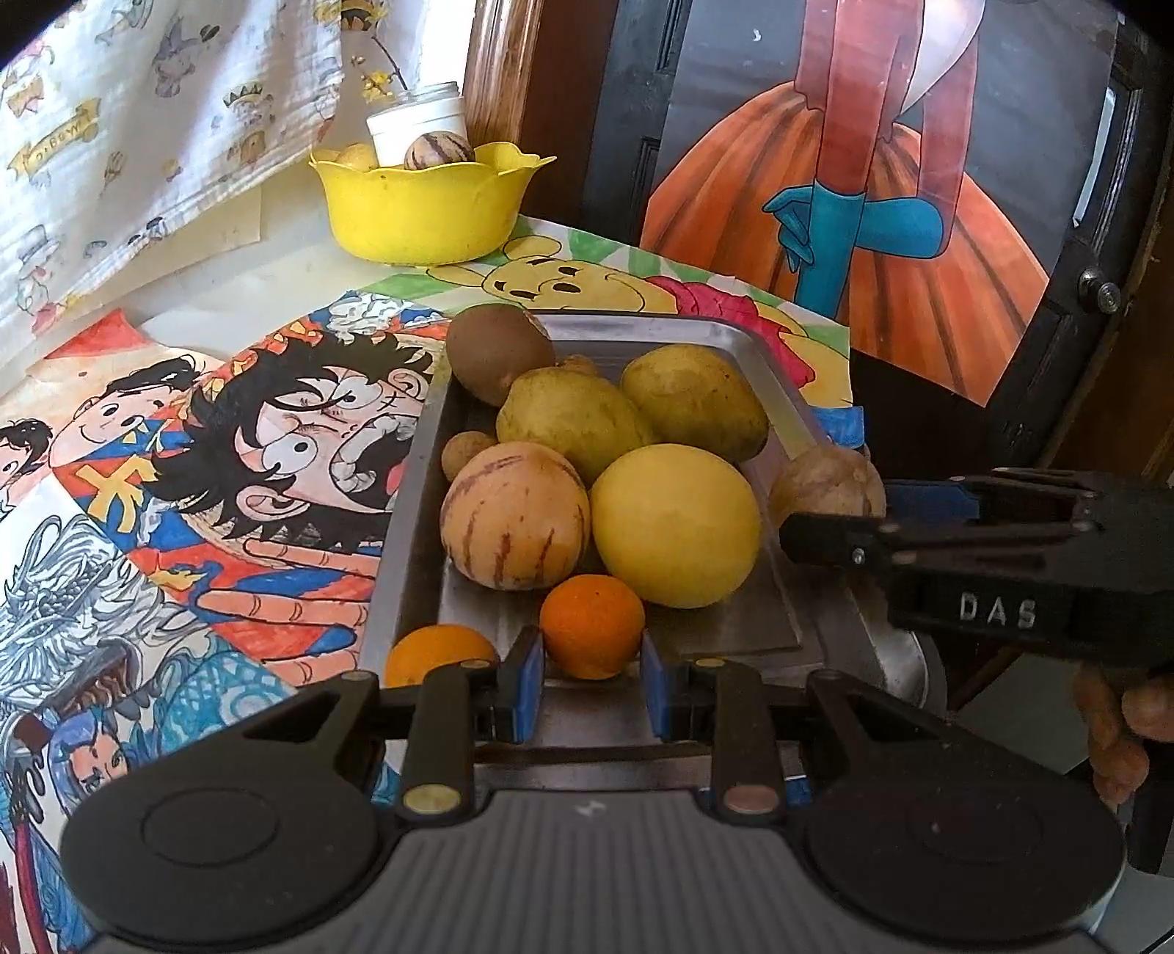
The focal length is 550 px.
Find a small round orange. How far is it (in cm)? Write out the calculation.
Pixel: (591, 624)
Edge pixels: (592, 574), (592, 680)
Size in pixels = 680 - 574 = 106 px
True size ≈ 3.1 cm
Distance from the camera = focal length × true size / size in pixels = 550 × 3.1 / 106 = 16.1 cm
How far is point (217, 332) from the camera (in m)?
0.307
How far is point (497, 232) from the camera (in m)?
0.420
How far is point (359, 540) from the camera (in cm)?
20.3
